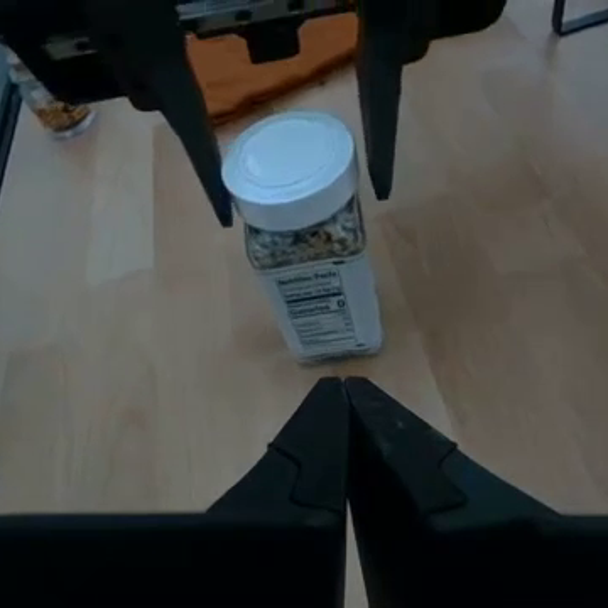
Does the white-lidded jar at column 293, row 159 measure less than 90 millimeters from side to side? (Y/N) Y
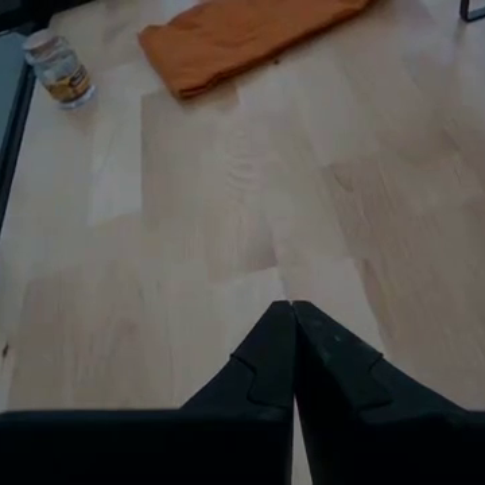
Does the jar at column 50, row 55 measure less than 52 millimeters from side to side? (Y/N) Y
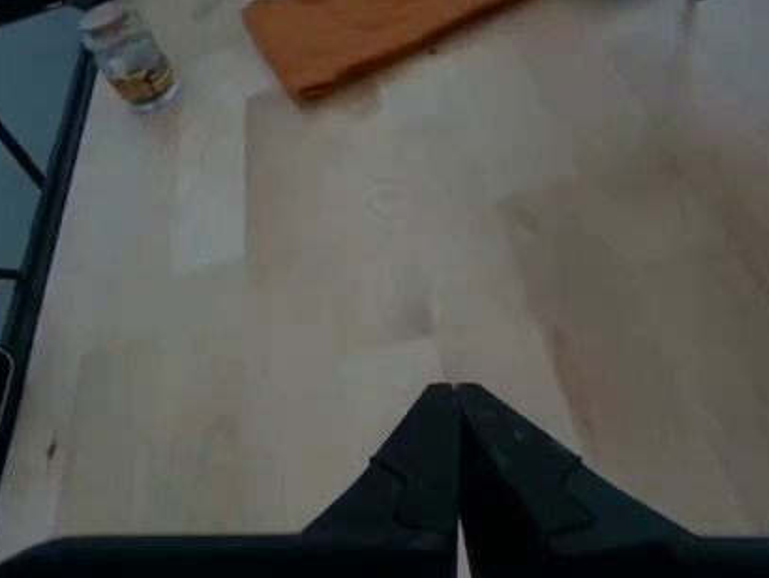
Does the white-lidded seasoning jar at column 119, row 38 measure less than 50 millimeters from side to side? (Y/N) Y
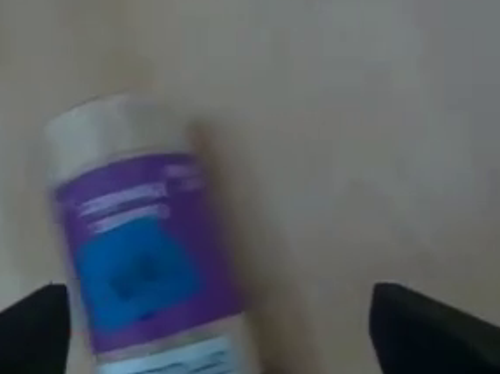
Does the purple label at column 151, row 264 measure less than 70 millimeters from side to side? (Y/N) Y
